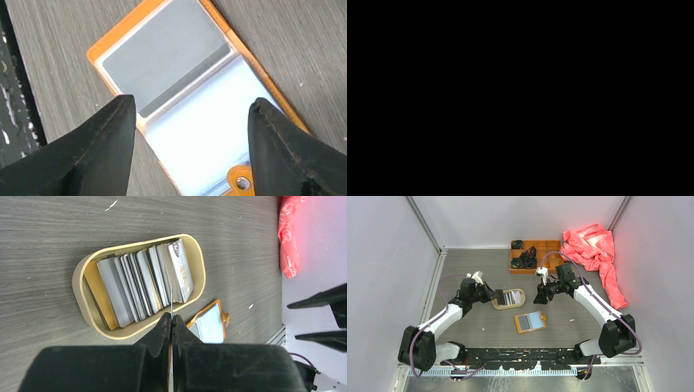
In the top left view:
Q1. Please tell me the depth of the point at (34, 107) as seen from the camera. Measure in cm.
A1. 38.1 cm

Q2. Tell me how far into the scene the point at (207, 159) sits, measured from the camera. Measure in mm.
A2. 304 mm

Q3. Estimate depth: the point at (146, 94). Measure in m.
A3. 0.319 m

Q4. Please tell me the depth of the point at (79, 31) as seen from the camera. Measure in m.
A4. 0.357 m

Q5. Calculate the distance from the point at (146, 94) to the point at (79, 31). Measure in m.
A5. 0.087 m

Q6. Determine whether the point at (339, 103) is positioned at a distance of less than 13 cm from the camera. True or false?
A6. false

